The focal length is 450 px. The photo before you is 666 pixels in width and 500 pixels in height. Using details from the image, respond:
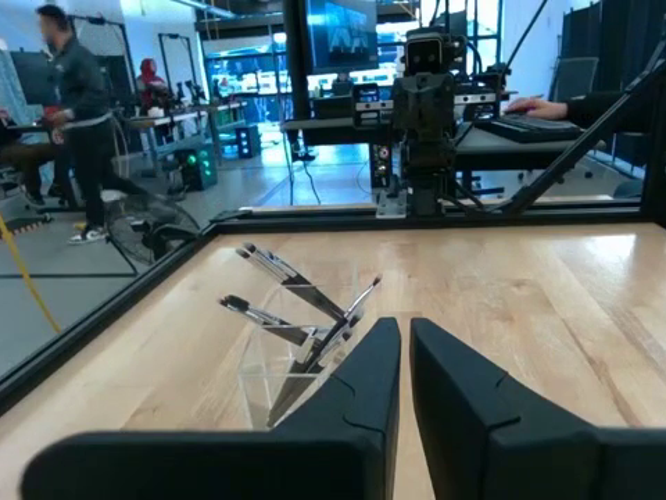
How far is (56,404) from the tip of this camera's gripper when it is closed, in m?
0.41

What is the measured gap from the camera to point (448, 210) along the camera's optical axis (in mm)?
773

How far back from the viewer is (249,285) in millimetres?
608

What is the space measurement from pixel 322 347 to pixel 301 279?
0.07 metres

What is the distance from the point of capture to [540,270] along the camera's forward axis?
1.837ft

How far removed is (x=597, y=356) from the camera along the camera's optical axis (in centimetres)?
38.6

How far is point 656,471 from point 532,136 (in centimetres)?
113.5

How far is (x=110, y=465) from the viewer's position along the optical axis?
0.118 feet

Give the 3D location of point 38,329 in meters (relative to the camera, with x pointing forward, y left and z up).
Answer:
(2.330, 1.488, -0.405)

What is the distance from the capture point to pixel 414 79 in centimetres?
54.2

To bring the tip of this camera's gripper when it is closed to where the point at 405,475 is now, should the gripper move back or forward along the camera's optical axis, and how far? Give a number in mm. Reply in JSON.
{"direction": "forward", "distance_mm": 190}

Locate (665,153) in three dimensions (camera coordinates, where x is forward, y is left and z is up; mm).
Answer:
(652, -504, 146)

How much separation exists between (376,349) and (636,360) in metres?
0.39

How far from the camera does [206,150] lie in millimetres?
4422

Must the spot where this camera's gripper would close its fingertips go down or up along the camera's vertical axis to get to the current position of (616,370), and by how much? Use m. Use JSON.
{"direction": "down", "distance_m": 0.081}

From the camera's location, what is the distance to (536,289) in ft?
1.68

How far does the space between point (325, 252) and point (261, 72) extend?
13.674ft

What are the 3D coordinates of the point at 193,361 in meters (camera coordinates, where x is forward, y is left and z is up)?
(0.450, 0.137, -0.111)

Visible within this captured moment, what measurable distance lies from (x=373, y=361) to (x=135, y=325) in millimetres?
518

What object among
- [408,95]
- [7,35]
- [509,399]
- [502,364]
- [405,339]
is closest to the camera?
[509,399]

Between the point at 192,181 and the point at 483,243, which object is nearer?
the point at 483,243

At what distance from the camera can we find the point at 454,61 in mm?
572

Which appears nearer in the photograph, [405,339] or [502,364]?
[502,364]

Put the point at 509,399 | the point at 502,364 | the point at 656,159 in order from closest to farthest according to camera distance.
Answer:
1. the point at 509,399
2. the point at 502,364
3. the point at 656,159

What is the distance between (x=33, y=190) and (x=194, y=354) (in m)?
4.75

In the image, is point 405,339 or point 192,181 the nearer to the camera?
point 405,339

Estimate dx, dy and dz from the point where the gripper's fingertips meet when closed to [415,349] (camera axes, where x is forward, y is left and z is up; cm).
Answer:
(-1.3, -0.2, -0.1)
